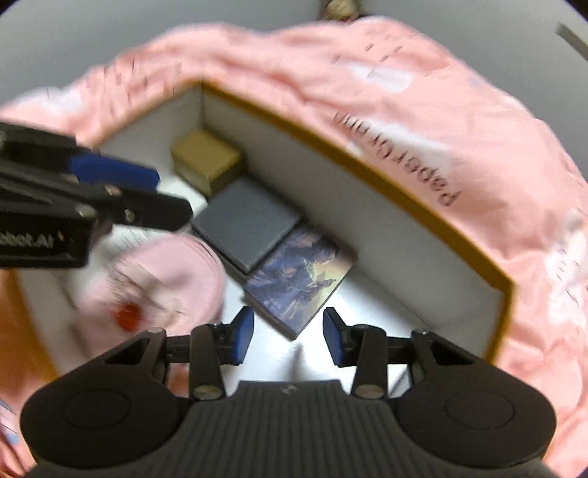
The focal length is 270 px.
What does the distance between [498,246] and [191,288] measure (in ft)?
1.017

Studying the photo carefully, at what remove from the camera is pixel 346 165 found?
174 millimetres

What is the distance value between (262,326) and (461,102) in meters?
0.395

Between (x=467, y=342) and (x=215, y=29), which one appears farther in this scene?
(x=215, y=29)

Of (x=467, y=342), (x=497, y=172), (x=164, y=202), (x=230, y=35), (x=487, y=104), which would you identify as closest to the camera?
(x=164, y=202)

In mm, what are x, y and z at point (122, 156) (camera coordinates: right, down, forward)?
(-144, -79, 197)

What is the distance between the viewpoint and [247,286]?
21.6cm

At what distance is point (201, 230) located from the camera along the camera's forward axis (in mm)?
223

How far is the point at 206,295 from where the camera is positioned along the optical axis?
17.9cm

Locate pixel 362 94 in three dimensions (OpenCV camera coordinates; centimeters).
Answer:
(10.0, -21.1, 32.9)

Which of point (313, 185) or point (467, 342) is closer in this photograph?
point (467, 342)

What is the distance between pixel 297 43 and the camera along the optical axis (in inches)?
16.90

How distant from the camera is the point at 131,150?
0.201m

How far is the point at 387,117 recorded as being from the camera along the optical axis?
0.311m

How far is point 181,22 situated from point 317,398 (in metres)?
1.528

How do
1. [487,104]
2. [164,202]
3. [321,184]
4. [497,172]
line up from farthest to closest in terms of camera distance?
[487,104]
[497,172]
[321,184]
[164,202]

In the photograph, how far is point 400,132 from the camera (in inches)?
11.24

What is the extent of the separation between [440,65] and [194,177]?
66.1cm

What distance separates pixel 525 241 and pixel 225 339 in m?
0.323

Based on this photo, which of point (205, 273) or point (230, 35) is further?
point (230, 35)

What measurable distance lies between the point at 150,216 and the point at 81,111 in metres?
0.277

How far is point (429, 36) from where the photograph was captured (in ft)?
3.909

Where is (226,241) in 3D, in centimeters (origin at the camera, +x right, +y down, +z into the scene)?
(-5.1, -0.6, 22.0)
